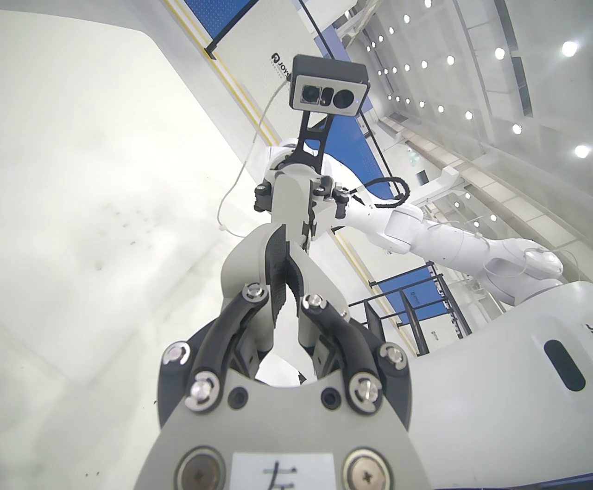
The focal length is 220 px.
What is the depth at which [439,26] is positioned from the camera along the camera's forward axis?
4.065 meters

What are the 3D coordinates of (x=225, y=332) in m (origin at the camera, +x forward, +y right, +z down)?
(0.074, -0.021, 0.029)

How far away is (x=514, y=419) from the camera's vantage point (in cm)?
26.3

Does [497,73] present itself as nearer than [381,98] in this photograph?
Yes

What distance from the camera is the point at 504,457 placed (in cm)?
25.6

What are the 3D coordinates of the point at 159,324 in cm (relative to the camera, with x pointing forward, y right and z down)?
(27.3, -16.2, 9.9)

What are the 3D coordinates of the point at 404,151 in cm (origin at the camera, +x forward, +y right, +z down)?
(602.1, 321.0, -259.5)

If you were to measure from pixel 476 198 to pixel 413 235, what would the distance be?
601.8 cm

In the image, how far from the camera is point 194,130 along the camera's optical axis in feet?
1.611

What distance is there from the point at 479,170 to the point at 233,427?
21.936 ft

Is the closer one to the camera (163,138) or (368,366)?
(368,366)

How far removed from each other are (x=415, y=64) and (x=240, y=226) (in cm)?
720.6

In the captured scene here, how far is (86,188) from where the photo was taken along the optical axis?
0.833 ft

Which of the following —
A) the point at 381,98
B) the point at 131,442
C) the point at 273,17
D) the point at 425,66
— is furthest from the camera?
the point at 381,98

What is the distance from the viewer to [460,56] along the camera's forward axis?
4048 millimetres

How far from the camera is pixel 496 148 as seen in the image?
14.711 feet

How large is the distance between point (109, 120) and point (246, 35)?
2849mm

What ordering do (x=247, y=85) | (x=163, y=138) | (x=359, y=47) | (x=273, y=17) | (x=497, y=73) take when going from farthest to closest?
(x=359, y=47) > (x=497, y=73) > (x=247, y=85) > (x=273, y=17) > (x=163, y=138)

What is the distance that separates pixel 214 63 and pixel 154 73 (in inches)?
108.96

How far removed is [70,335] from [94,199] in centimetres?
15.6

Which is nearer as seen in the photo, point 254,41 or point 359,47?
point 254,41

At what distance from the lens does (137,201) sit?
0.306m

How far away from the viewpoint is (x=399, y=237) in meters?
0.448
